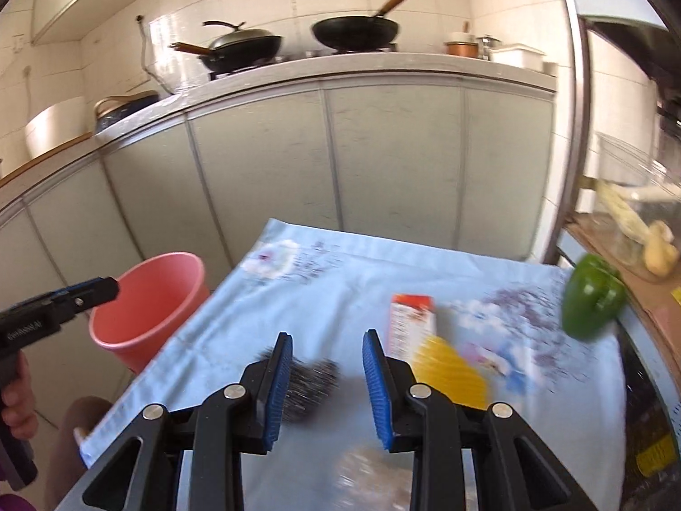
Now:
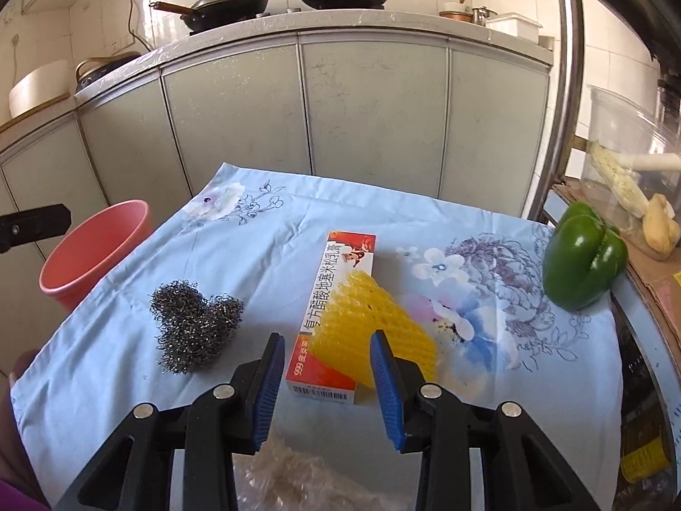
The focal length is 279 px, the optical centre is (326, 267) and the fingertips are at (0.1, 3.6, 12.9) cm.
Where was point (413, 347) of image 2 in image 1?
[472, 387]
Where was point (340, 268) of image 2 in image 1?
[409, 327]
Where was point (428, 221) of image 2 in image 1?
[467, 276]
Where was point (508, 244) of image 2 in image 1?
[532, 290]
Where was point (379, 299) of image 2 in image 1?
[443, 352]
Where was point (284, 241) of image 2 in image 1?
[350, 301]
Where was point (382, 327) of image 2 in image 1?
[446, 374]
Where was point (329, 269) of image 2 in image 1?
[401, 329]
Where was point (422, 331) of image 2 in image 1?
[476, 374]
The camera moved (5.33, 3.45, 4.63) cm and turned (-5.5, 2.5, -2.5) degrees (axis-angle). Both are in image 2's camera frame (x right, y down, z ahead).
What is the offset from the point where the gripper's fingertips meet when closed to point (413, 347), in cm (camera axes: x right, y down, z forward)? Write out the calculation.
Match in image 1: (472, 387)
Lens distortion: too large to triangulate
Depth by eye ≈ 15.2 cm
Right of the camera ≈ 5.1 cm
Down from the camera ≈ 4.6 cm
From the fingertips = (right, down, depth) − fingertips = (5.1, 4.6, 15.2) − (0.1, 3.6, 12.9) = (5.0, 1.0, 2.3) cm
Would the fingertips close on that exact spot? no
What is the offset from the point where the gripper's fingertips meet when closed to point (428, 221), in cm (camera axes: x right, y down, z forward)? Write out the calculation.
Match in image 1: (467, 276)
Lens distortion: too large to triangulate
Depth by eye ≈ 26.7 cm
Right of the camera ≈ 10.3 cm
Down from the camera ≈ -4.7 cm
From the fingertips = (right, down, depth) − fingertips = (10.3, -4.7, 26.7) − (0.1, 3.6, 12.9) = (10.2, -8.3, 13.8) cm
Would the fingertips close on that exact spot? no
